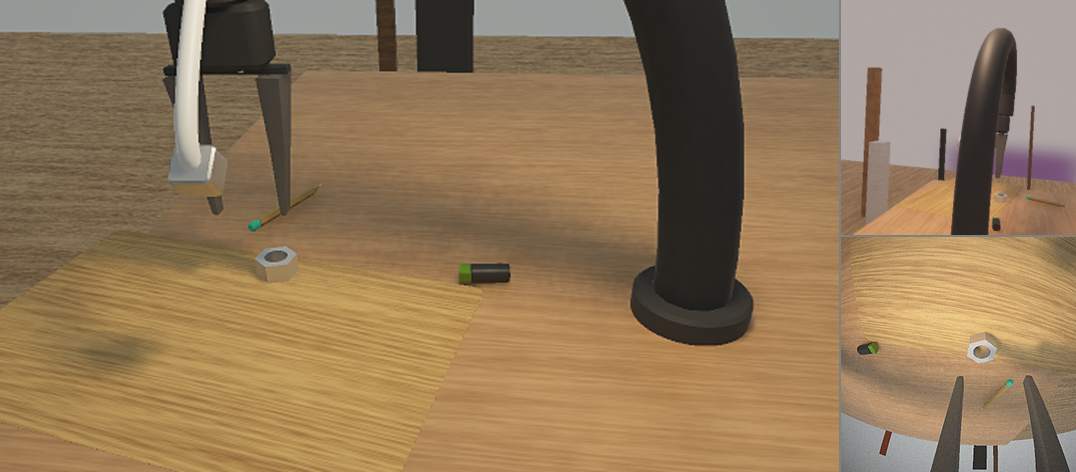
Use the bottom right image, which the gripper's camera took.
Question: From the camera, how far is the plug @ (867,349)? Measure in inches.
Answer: Approx. 7.3 in

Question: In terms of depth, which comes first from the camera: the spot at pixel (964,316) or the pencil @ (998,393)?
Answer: The spot at pixel (964,316)

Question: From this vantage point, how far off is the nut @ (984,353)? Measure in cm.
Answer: Approx. 17.1 cm

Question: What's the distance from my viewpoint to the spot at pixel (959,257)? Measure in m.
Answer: Approx. 0.108 m

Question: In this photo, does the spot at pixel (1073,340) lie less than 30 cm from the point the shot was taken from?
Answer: Yep

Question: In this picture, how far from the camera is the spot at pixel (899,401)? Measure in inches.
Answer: Approx. 12.7 in

